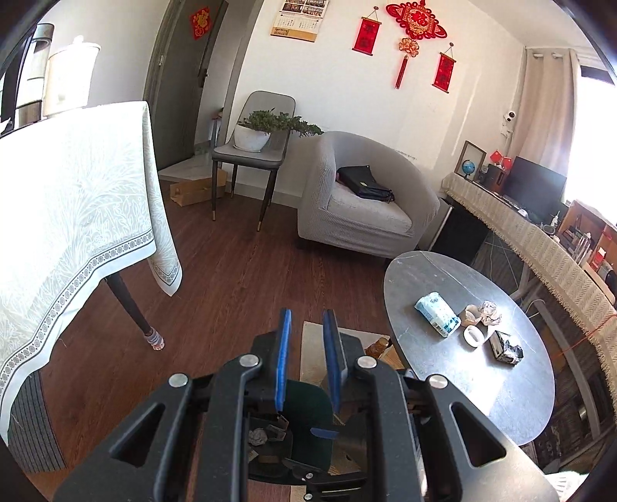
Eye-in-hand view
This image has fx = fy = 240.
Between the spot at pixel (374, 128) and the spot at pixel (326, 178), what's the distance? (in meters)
~0.781 m
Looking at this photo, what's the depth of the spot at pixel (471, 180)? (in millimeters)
The camera is 1481 mm from the spot at pixel (471, 180).
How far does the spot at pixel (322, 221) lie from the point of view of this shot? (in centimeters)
Its depth is about 117.9 cm.
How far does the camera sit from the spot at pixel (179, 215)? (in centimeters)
132.7 cm, roughly.
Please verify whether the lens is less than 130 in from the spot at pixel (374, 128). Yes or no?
Yes.
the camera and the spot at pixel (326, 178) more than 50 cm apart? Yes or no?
Yes.
